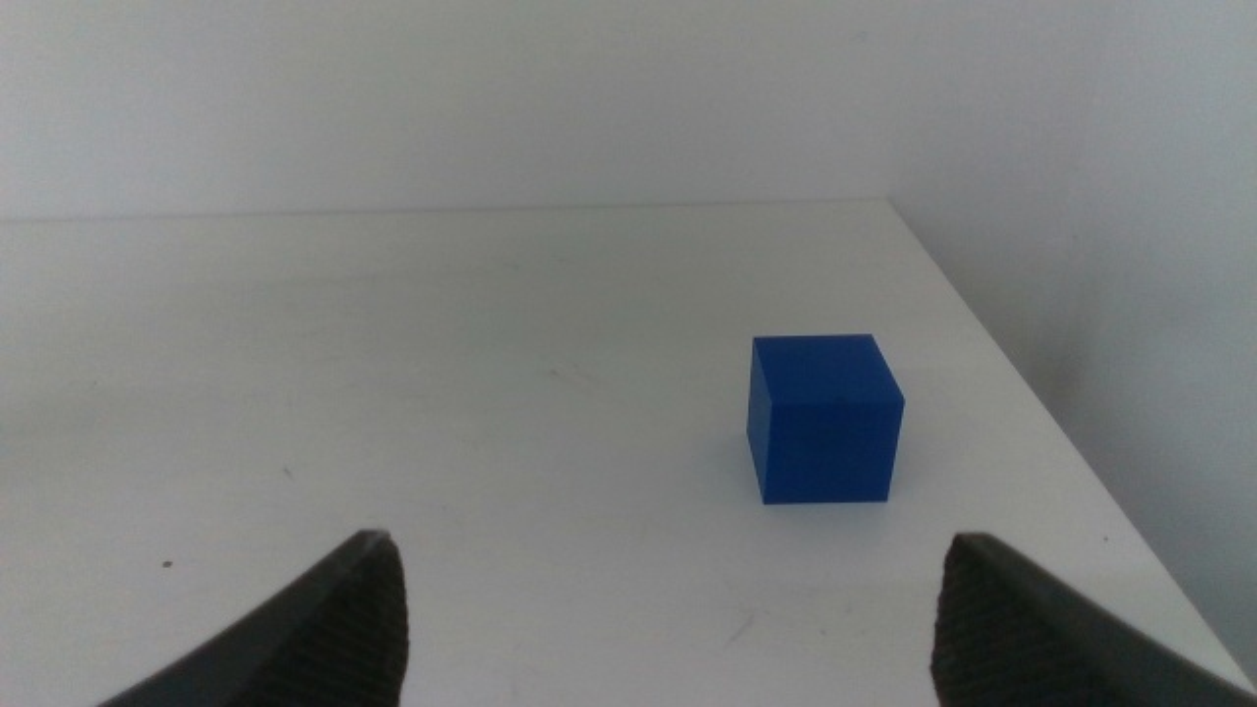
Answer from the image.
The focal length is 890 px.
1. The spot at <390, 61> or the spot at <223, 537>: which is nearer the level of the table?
the spot at <223, 537>
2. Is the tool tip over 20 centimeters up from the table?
no
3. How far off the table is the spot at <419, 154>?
3.8 centimeters
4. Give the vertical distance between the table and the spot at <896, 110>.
6.4 centimeters
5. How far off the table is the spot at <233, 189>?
1.5 centimeters
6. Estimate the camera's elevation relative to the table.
24.7 centimeters
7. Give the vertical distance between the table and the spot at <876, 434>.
3.7 centimeters
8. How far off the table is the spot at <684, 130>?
5.3 centimeters
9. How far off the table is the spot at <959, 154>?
3.2 centimeters
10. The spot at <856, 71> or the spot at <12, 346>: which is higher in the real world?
the spot at <856, 71>
